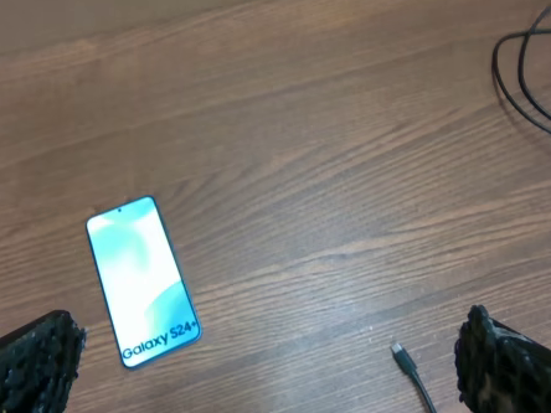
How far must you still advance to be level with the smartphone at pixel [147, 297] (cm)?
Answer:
~22.9cm.
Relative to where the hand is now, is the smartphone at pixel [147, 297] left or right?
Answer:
Left.
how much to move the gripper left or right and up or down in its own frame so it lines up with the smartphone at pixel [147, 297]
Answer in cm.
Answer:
12.1cm to the left, then 18.8cm down.
